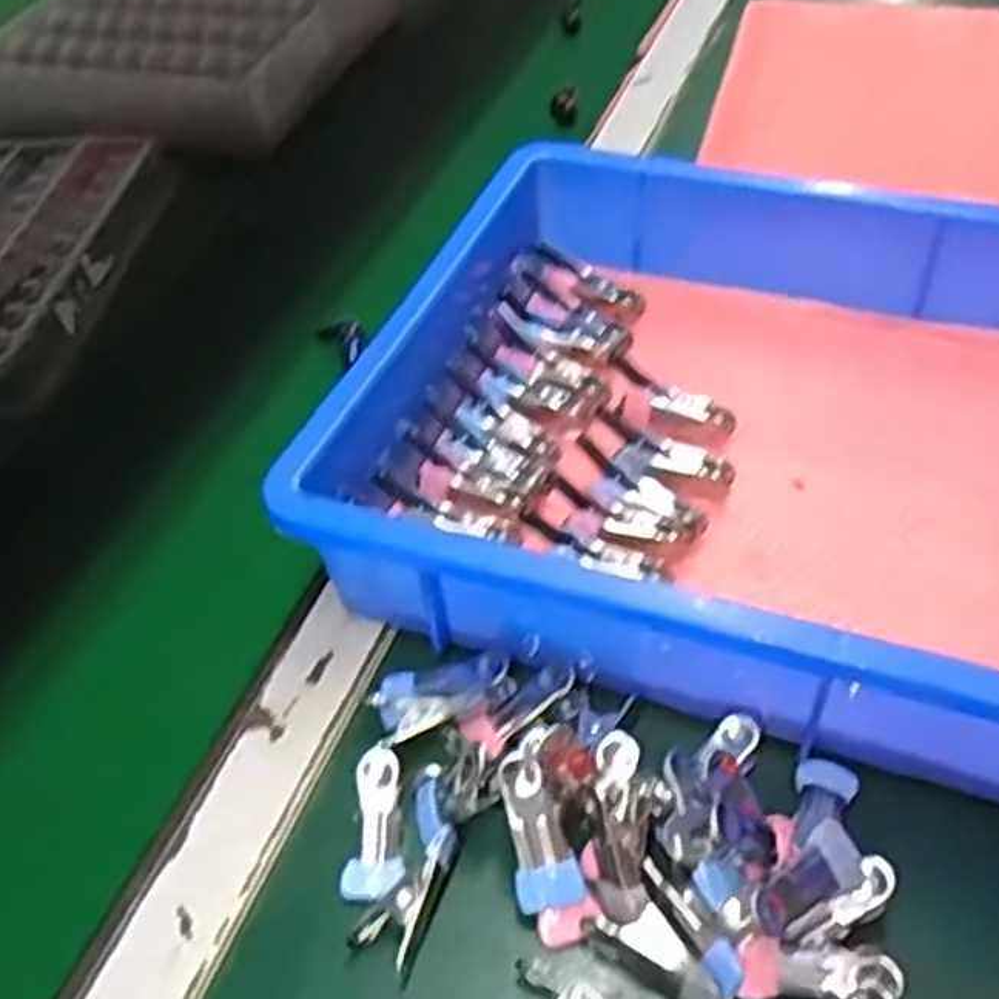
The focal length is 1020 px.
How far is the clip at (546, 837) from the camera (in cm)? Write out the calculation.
Opposite edges: (512, 753), (555, 910)
Actual span ≈ 5.6 cm
Span in pixels = √((555 - 512)² + (910 - 753)²) = 163 px
Depth = focal length × actual span / span in pixels = 1020 × 5.6 / 163 = 35.0 cm
